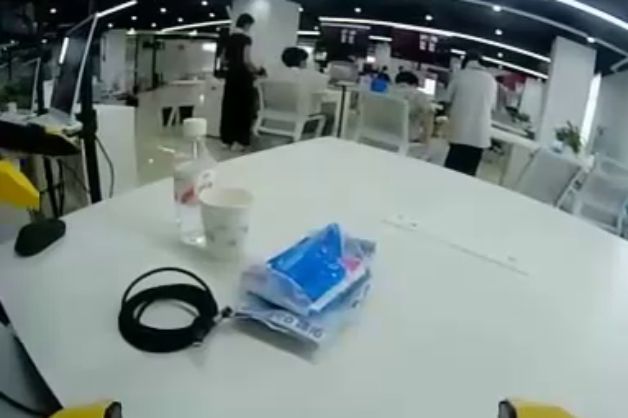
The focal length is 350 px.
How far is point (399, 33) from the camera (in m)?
2.758
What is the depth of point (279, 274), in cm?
35.6
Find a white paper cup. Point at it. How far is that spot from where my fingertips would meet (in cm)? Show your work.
Where the fingertips would meet: pixel (336, 399), depth: about 12.8 cm
White paper cup: pixel (223, 205), depth: about 44.5 cm
Ahead = object depth - fingertip depth = 44.5 - 12.8 = 31.7 cm
Right of the fingertips: about -12.2 cm
Down from the fingertips: about -12.4 cm
Distance = sqrt(ahead^2 + right^2 + down^2) = sqrt(31.7^2 + (-12.2)^2 + (-12.4)^2) = 36.2 cm
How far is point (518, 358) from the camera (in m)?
0.340
